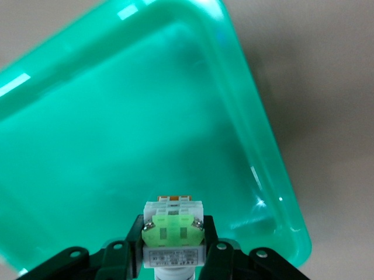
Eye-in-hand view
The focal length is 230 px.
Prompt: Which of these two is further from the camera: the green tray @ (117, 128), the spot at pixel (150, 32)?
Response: I'd go with the green tray @ (117, 128).

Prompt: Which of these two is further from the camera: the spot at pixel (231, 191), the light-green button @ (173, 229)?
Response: I'd go with the spot at pixel (231, 191).

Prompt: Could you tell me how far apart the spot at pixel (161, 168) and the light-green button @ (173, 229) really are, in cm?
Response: I'd say 8.7 cm.

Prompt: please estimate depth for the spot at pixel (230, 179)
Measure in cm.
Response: 21.2 cm or so.

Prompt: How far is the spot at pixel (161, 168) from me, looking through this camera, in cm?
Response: 21.7 cm or so.

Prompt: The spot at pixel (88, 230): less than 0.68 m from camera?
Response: Yes.

